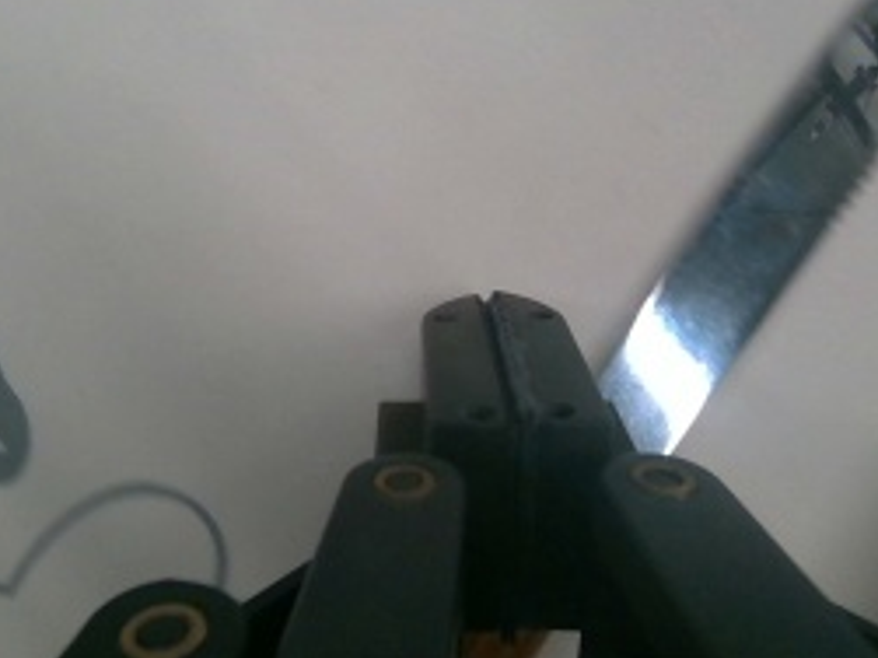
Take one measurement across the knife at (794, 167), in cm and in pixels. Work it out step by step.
Actual span ≈ 1.5 cm
Edge pixels: (760, 143), (843, 202)
Span in pixels = √((843 - 760)² + (202 - 143)²) = 102 px
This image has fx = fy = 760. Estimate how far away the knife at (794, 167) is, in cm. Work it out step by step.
Distance = focal length · actual span / span in pixels = 760 · 1.5 / 102 = 11.2 cm
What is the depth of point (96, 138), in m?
0.123
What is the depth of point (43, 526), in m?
0.116
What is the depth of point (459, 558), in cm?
6.1
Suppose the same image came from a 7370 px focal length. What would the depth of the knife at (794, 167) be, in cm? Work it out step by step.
Distance = focal length · actual span / span in pixels = 7370 · 1.5 / 102 = 108.4 cm
